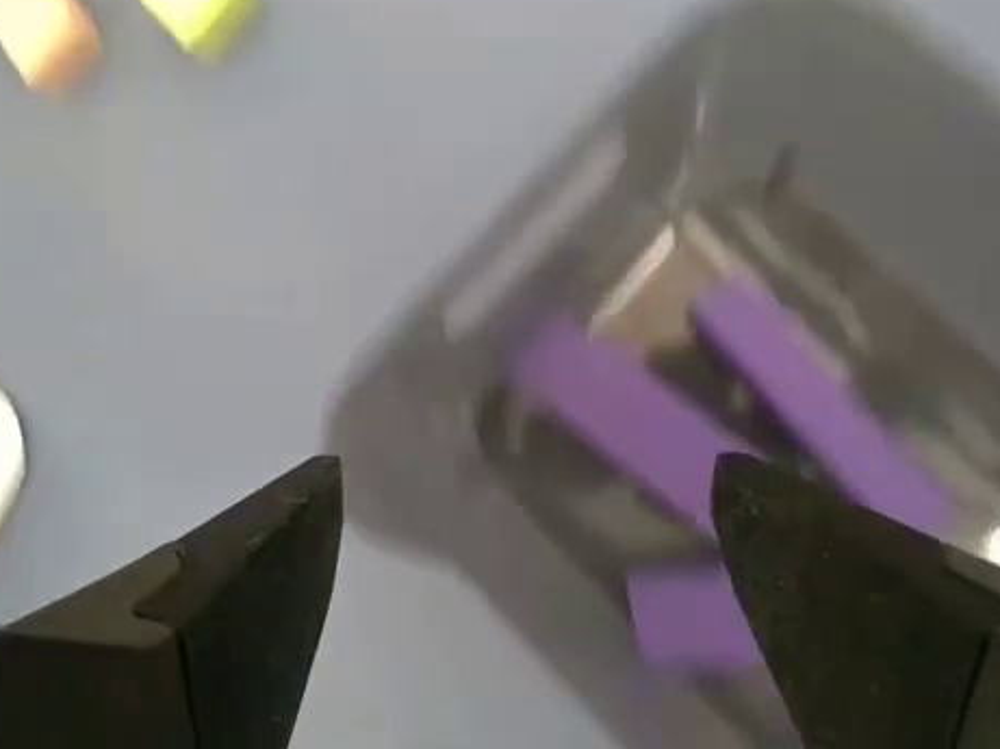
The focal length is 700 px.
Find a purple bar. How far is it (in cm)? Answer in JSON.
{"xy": [745, 322], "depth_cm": 17.8}
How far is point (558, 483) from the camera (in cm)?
21.6
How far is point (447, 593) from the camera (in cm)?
22.6
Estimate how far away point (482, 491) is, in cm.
22.3
